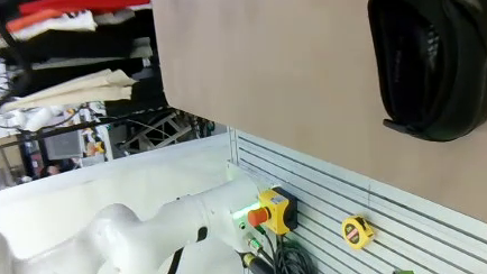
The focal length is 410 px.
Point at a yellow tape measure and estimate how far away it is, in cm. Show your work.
Pixel: (358, 233)
Edge pixels: (344, 220), (367, 243)
Size in pixels = √((367 - 344)² + (243 - 220)²) = 33 px
Physical size ≈ 6.0 cm
Distance from the camera = focal length · physical size / size in pixels = 410 · 6.0 / 33 = 74.5 cm
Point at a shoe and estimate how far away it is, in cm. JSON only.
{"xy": [433, 2], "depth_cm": 25.2}
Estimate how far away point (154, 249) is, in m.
0.86
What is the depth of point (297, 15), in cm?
50.9
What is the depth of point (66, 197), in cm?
168.4
